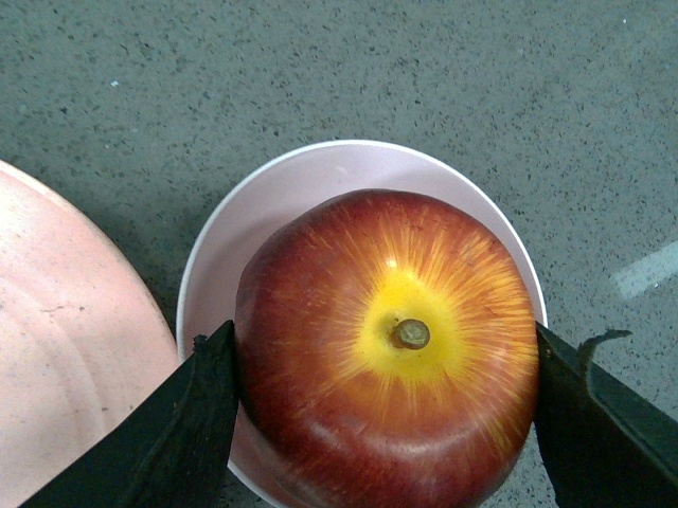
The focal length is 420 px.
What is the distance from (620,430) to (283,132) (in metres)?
0.164

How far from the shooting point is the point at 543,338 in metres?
0.091

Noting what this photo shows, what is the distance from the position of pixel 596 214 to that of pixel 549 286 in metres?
0.057

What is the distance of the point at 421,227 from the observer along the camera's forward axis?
90 millimetres

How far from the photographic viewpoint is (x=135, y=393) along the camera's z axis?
136mm

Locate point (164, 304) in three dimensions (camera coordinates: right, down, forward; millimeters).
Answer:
(-63, 16, 154)

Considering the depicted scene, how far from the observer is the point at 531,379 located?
0.279 ft

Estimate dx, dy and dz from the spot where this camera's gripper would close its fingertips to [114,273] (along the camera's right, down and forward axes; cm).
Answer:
(-7.8, -1.4, 2.6)

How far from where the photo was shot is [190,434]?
69 millimetres

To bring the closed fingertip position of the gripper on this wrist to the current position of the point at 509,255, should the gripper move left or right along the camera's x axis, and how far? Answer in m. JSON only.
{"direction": "right", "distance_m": 0.028}

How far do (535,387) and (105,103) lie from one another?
0.182 m

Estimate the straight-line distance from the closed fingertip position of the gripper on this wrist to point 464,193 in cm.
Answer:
7.7

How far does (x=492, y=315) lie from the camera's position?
8.5 centimetres

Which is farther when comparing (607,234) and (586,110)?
(586,110)

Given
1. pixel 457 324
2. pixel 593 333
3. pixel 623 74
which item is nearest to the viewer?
pixel 457 324

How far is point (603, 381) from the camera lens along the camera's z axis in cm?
7.7

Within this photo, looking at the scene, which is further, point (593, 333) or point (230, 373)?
point (593, 333)

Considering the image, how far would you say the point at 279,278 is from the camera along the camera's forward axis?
0.282ft

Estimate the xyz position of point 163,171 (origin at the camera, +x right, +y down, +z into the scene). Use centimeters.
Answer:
(-7.0, -3.5, 16.8)

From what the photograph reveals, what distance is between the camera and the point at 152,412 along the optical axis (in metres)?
0.069

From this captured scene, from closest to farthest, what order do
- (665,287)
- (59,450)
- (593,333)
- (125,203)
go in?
(59,450)
(125,203)
(593,333)
(665,287)

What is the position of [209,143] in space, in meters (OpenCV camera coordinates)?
(-0.054, -0.049, 0.178)

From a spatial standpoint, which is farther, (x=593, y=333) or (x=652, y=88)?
(x=652, y=88)

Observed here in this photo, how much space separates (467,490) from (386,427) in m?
0.020

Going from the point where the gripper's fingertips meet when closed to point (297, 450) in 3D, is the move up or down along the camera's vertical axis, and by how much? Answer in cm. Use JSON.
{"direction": "down", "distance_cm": 1.7}

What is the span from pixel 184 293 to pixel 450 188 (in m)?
0.099

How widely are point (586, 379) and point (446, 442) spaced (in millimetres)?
28
